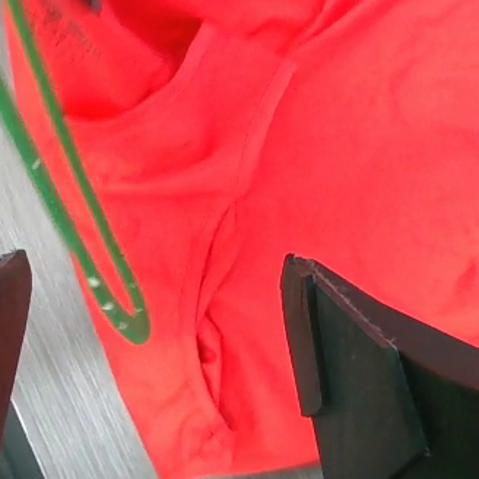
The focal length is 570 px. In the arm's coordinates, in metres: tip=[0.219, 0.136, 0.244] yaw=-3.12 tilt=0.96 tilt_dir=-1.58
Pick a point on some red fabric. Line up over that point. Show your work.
Red fabric: at (352, 62)
Going straight down, the gripper lands at: (151, 262)
Gap right in the image ≈ 0.133 m
Gap up in the image ≈ 0.134 m
Image right, in the arm's axes = (cos(yaw), sin(yaw)) = (cos(-3.12), sin(-3.12)) = (-1.000, -0.022)
Image up, in the arm's axes = (-sin(yaw), cos(yaw)) = (0.022, -1.000)
Move = gap right * image right + gap up * image up = 0.133 * (-1.000, -0.022) + 0.134 * (0.022, -1.000) = (-0.130, -0.137) m
Goal = tip + move = (0.219, 0.136) + (-0.130, -0.137) = (0.089, -0.001) m
Length of the move = sqrt((-0.130)^2 + (-0.137)^2) = 0.189 m
Lined up before moving (within 0.02 m)? 0.189 >= 0.02, so no
